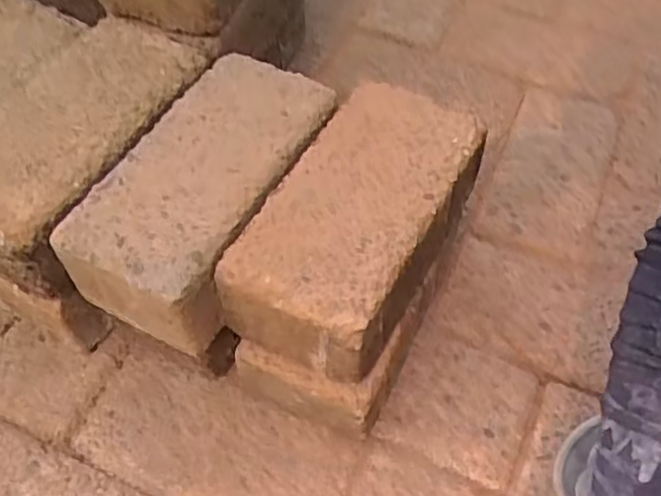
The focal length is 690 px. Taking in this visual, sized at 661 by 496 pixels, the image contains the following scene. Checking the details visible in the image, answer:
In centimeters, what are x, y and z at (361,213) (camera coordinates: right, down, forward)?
(2.0, -2.2, 44.8)

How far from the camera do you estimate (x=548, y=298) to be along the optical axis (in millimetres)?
601

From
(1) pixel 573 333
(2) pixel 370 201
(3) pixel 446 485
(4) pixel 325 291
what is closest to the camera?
(4) pixel 325 291

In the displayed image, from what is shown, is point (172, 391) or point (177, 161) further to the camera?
point (172, 391)

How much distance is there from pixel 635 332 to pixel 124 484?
377 millimetres

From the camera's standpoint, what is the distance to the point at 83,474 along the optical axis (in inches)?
20.42

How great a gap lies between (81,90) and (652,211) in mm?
530

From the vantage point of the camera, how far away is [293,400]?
1.645 ft

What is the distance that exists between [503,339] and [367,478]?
16.6cm

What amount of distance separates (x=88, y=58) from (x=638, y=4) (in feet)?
2.127

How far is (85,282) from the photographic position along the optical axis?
47.6 cm

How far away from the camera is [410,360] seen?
565 millimetres

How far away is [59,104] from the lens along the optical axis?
50.4 cm

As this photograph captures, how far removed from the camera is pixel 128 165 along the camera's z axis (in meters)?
0.479

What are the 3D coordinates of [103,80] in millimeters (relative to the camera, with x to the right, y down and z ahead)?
(-170, -125, 518)

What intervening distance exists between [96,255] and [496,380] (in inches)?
12.71

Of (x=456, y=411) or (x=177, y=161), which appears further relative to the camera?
(x=456, y=411)

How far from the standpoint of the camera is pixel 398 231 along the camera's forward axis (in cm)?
43.9

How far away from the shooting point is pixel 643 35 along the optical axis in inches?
31.28

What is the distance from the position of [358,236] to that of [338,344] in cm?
7.0

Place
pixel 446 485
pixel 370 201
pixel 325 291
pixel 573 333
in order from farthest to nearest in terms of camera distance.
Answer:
pixel 573 333 > pixel 446 485 > pixel 370 201 > pixel 325 291

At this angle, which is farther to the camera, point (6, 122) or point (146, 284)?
point (6, 122)

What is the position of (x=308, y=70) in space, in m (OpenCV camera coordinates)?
(-0.025, -0.207, 0.803)
